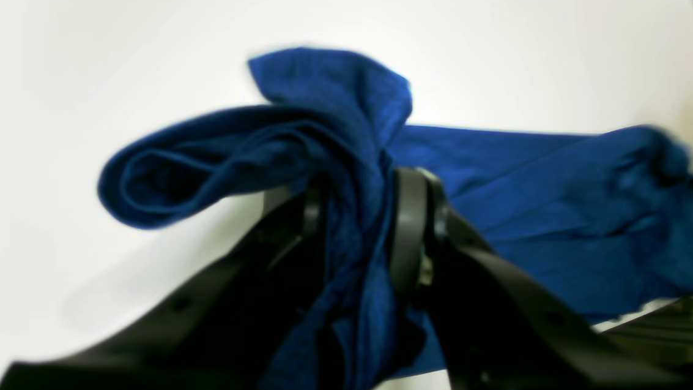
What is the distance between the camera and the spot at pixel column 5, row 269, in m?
Its depth is about 0.170 metres.
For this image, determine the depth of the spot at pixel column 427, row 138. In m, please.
It's 0.250 metres away.
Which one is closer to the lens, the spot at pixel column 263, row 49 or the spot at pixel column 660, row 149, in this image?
The spot at pixel column 263, row 49 is closer.
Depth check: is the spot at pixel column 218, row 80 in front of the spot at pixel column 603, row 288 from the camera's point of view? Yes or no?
Yes.
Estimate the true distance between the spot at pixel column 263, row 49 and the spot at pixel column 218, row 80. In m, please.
0.038 metres or so.
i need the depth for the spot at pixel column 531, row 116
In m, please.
Roughly 0.304 metres.
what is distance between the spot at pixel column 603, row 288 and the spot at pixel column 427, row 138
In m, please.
About 0.217 metres, straight-line.
